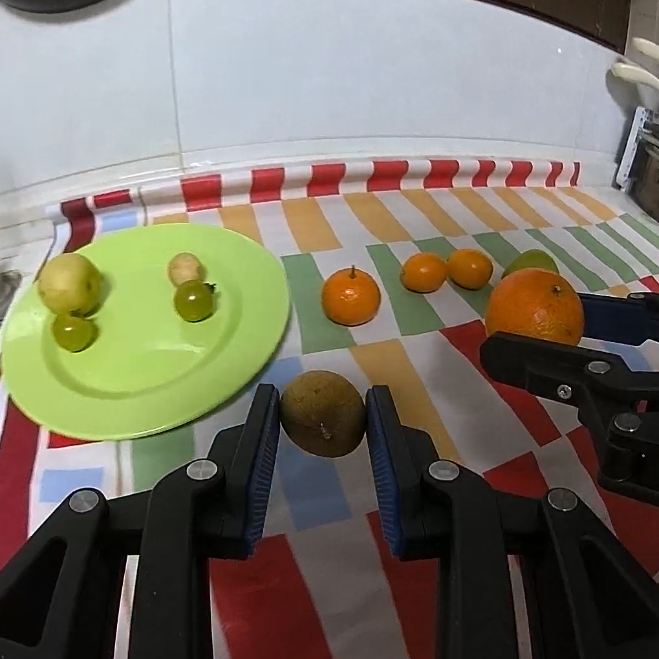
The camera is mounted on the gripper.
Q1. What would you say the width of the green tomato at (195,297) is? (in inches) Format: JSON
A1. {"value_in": 1.1}

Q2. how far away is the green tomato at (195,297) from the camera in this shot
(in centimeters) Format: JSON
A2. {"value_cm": 25.8}

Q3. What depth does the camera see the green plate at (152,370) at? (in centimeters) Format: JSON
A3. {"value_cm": 23.2}

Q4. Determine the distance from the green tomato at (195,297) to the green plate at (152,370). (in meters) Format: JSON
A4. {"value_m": 0.057}

